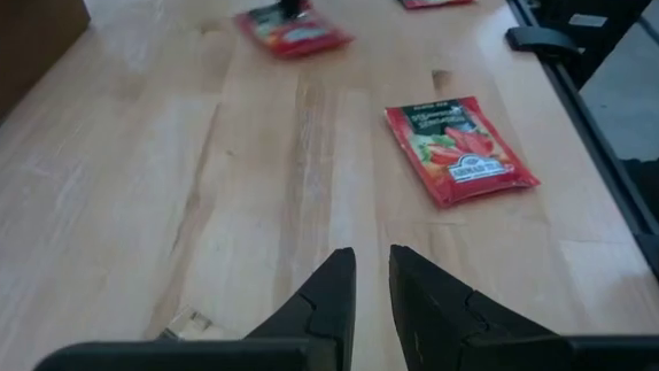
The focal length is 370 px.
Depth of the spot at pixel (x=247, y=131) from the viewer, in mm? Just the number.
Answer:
216
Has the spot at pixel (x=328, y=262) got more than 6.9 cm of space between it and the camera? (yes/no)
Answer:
yes
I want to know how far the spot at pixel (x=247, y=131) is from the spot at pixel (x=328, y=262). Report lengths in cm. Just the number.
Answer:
14.2
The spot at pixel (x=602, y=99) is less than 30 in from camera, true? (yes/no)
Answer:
no
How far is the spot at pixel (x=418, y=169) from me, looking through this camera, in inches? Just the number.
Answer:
8.0
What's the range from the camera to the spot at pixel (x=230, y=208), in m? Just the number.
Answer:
0.183
